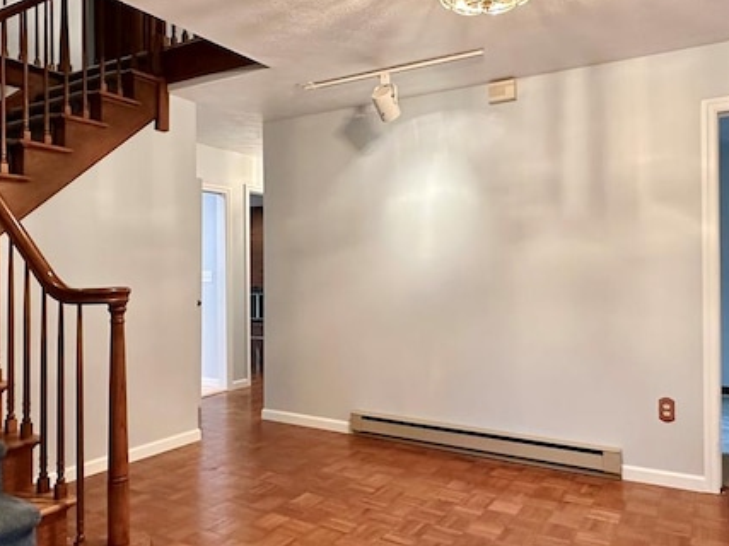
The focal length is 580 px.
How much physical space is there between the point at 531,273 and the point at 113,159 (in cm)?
256

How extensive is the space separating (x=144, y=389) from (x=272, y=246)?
1.44 meters

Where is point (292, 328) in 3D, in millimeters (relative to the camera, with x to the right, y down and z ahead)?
(-539, 421, 4377)

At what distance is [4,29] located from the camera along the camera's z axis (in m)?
3.05

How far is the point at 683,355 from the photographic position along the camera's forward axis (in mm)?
2998

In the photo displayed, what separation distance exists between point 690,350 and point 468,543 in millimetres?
1560

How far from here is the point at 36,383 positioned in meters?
3.11

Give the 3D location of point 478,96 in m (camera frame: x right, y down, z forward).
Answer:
(0.71, -1.09, 3.62)

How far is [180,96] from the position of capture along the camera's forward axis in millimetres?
3876

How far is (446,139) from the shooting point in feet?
12.3

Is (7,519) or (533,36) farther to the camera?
(533,36)

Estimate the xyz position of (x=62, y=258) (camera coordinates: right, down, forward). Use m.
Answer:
(-1.65, -0.08, 3.20)

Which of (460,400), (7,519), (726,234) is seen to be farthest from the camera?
(726,234)

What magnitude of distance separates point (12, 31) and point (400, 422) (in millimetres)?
3628

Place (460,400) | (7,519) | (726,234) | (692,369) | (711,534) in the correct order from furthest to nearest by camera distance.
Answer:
(726,234), (460,400), (692,369), (711,534), (7,519)

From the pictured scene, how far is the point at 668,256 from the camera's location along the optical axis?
3.04 metres

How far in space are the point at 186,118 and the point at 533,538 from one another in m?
3.26

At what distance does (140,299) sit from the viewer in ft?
11.9

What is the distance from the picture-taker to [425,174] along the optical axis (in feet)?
12.5

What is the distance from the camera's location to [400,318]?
12.9 ft

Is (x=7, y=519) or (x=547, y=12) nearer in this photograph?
(x=7, y=519)

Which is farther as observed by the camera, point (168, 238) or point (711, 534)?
point (168, 238)

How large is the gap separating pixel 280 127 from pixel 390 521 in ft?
9.80
